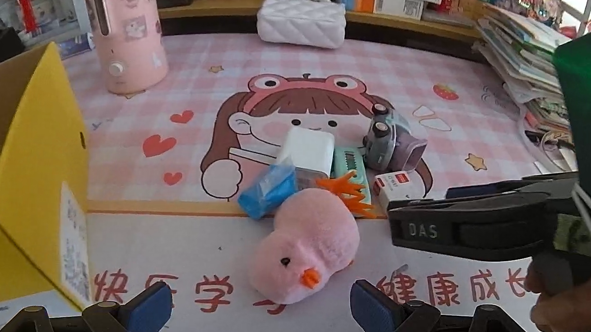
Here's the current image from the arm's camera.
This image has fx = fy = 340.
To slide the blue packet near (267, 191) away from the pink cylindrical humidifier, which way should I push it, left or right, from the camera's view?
Right.
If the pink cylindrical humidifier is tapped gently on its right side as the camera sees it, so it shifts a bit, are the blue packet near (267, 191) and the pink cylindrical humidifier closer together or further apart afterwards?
Further apart.
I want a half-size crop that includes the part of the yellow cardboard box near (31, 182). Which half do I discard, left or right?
Right.
